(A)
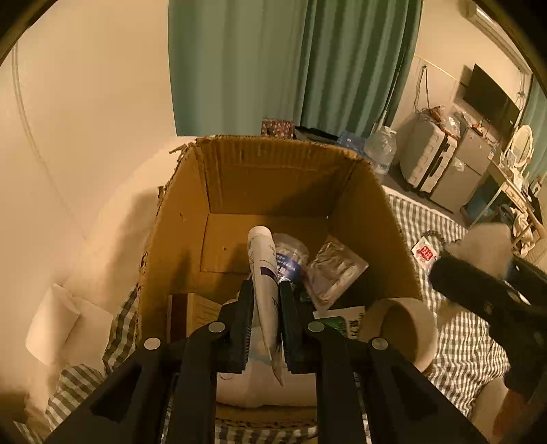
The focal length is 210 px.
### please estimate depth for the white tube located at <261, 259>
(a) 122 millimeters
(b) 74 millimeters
(a)

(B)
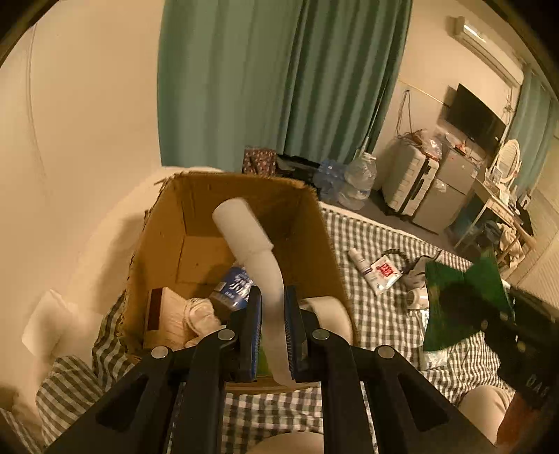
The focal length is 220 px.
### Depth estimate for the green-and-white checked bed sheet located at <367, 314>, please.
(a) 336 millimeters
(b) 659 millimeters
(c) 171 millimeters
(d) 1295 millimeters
(a)

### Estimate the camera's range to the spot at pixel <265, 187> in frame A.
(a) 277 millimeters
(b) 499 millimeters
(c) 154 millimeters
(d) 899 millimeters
(a)

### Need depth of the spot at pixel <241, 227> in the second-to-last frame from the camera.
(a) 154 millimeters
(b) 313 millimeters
(b)

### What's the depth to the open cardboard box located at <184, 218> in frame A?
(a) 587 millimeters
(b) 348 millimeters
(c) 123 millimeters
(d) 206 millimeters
(d)

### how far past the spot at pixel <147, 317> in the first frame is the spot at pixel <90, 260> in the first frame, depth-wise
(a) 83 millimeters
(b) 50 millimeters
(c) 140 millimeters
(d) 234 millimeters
(c)

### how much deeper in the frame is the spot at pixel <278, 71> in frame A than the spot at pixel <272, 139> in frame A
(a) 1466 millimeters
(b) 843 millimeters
(b)

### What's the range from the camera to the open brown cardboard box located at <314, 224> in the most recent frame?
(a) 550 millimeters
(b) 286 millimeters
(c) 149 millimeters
(b)

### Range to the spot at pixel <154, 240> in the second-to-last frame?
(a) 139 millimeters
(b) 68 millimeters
(a)

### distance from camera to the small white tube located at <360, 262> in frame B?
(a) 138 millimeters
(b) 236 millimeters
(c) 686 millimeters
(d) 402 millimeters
(d)

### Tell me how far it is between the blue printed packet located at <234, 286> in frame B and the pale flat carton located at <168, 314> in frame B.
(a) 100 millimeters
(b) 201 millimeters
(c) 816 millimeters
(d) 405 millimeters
(a)

